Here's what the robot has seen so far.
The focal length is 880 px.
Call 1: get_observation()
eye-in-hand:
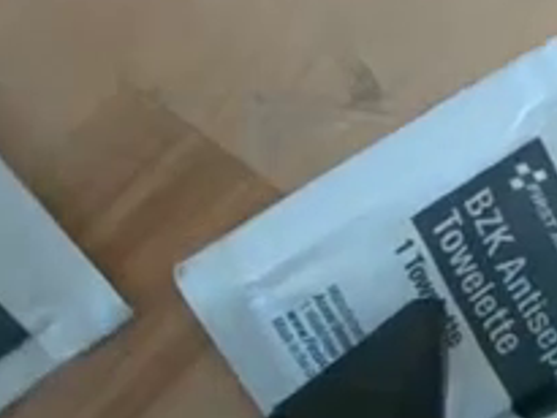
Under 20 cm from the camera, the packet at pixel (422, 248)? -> Yes.
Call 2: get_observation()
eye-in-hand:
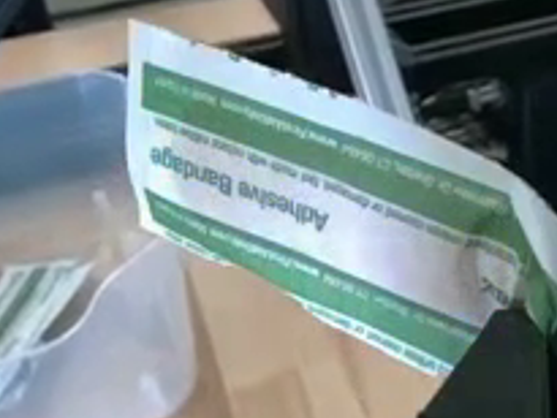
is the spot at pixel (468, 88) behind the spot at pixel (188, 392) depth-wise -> Yes.
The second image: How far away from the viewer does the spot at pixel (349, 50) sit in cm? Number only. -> 42.8
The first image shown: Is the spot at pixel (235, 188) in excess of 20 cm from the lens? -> No.
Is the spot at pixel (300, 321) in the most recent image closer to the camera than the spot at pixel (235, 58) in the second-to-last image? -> No.
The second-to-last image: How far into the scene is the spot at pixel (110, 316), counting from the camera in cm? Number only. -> 10.2
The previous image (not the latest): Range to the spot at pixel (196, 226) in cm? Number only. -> 10.3
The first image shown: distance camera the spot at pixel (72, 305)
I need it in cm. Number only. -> 10.1
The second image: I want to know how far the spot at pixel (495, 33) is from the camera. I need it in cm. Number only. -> 50.1
